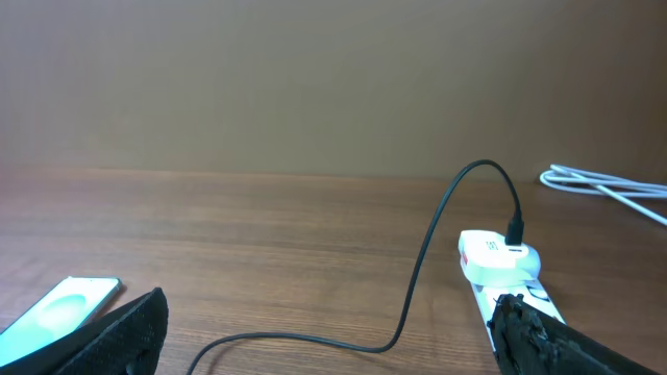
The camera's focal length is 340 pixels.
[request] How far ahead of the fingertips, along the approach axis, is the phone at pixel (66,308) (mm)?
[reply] 179
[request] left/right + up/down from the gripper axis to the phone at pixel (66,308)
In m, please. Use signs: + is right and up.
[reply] -0.264, -0.178
